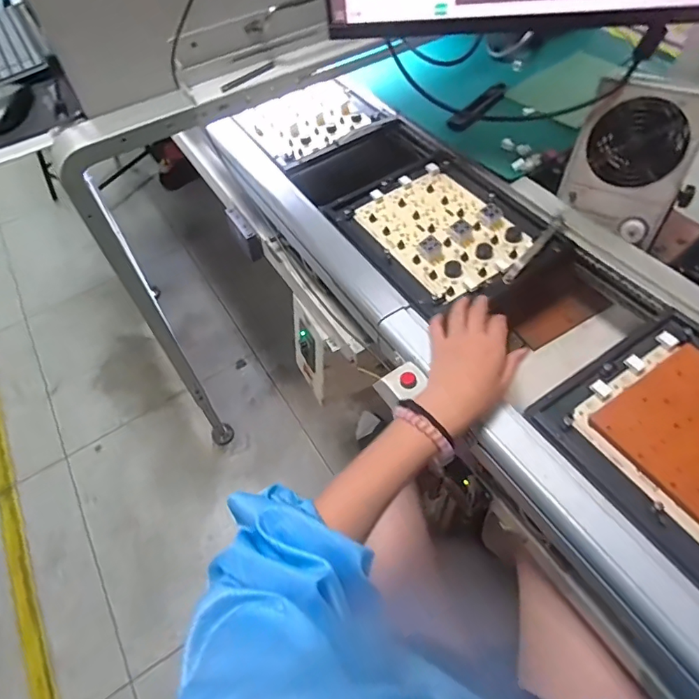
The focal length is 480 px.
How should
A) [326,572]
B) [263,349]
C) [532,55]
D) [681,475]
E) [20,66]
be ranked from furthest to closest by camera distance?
[263,349] > [532,55] > [20,66] > [681,475] > [326,572]

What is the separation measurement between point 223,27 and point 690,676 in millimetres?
871

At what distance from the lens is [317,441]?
51.70 inches

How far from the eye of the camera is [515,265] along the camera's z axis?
61.4cm

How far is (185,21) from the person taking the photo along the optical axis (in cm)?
61.0

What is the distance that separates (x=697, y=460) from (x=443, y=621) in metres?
0.381

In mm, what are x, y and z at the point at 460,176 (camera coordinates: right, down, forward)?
(172, -272, 744)

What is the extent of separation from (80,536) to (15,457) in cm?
31.1

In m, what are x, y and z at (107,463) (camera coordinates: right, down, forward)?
(-0.632, 0.297, 1.243)

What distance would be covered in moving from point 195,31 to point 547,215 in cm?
54.5

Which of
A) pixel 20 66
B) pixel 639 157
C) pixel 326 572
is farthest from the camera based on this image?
pixel 20 66

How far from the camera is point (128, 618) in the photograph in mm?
1105

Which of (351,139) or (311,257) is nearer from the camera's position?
(311,257)

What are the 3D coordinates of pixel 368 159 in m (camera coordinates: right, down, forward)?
(0.039, -0.391, 0.968)

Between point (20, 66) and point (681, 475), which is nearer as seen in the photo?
point (681, 475)

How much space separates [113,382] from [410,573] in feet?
3.759

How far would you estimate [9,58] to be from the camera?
742mm

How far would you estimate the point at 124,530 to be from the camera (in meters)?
1.172

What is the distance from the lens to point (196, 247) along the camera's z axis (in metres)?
1.752

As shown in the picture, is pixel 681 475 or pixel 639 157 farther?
pixel 639 157

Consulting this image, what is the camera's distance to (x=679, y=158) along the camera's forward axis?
0.619 meters

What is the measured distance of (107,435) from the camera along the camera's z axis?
4.412 feet

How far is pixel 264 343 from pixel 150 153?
1.079m
